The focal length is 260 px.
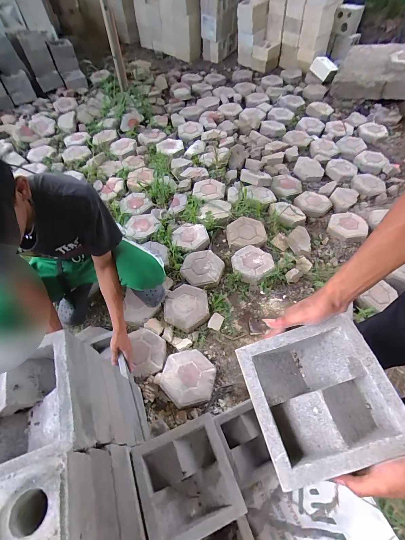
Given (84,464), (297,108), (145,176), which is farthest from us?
(297,108)

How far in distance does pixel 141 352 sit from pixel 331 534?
0.82m

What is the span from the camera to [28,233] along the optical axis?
713 millimetres

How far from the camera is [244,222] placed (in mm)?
1419

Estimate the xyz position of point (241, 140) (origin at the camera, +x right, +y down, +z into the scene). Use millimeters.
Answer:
(309, -1026, 2070)

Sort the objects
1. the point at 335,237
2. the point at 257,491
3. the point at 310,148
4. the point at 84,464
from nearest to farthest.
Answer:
1. the point at 84,464
2. the point at 257,491
3. the point at 335,237
4. the point at 310,148

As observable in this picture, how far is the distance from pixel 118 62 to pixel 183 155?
95.2 centimetres

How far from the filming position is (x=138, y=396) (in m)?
0.99

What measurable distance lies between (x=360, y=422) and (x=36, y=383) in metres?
0.54

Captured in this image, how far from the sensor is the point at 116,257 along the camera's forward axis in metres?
0.86

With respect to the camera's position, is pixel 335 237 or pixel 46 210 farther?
pixel 335 237

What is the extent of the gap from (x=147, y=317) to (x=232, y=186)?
38.95 inches

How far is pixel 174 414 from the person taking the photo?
3.171 feet

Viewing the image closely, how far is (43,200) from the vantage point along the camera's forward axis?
0.64m

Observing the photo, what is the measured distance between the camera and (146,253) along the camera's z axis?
0.84m

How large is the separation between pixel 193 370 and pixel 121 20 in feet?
8.71

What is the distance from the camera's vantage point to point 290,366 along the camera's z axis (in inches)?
18.28

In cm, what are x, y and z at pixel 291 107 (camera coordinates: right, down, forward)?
(82.7, -150.4, 240.9)

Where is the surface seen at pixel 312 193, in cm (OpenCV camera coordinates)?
(73.3, -50.8, 173.0)

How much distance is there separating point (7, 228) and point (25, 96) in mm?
2265

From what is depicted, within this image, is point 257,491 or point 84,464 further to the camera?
point 257,491

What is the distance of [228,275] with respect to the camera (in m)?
1.24

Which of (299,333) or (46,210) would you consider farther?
(46,210)
